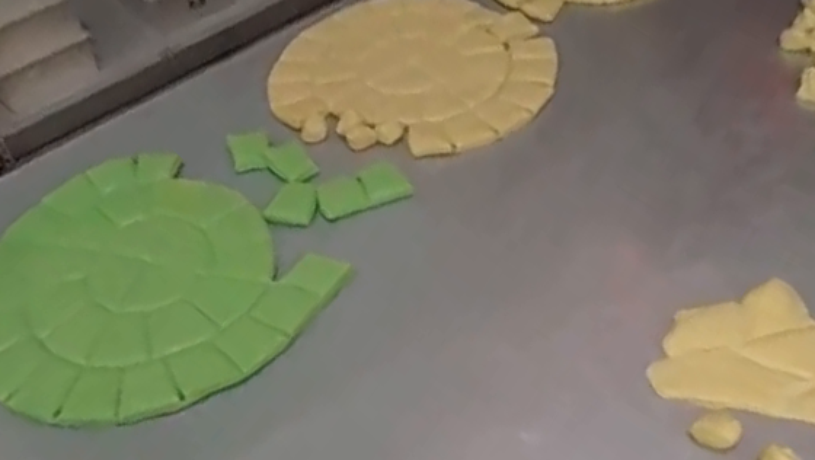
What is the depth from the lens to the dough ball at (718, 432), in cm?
57.4
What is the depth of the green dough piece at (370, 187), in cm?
79.4
